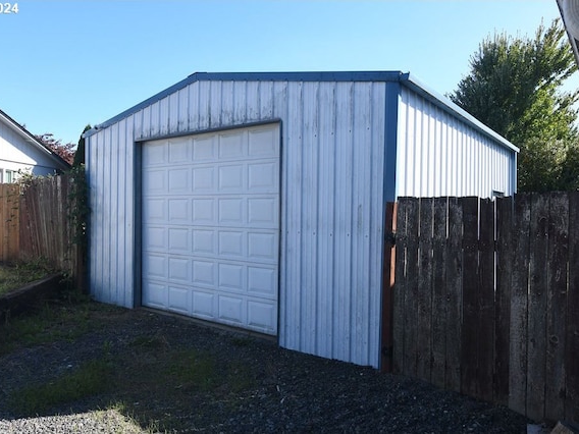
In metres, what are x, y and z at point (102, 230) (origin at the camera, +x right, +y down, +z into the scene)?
(-3.22, 0.24, 8.18)

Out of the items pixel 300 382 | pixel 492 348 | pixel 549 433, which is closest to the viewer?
pixel 549 433

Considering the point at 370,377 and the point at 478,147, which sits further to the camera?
the point at 478,147

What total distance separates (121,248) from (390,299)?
4983 mm

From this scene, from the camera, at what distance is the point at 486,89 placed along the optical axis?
756 inches

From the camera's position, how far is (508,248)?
12.0 feet

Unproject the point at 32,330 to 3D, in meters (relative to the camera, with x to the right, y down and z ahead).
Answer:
(-3.38, 1.49, 6.26)

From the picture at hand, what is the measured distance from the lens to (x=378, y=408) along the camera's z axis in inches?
152

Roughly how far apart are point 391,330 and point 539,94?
18.8m

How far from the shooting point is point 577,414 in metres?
3.25

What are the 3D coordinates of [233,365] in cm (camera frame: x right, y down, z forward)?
(-59, 158, 504)

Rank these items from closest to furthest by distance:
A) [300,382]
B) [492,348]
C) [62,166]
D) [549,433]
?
[549,433] → [492,348] → [300,382] → [62,166]

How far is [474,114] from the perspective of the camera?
62.4 ft

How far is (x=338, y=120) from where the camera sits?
16.8 ft

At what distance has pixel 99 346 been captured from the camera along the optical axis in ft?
18.8

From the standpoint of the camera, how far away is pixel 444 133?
628cm

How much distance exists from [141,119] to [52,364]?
397 centimetres

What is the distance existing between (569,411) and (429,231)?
5.59 feet

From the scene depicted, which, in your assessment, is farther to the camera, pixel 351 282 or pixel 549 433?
pixel 351 282

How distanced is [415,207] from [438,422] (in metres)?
1.83

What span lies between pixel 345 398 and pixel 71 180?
21.2ft

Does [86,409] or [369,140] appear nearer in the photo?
[86,409]

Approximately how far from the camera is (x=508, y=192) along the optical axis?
9899mm
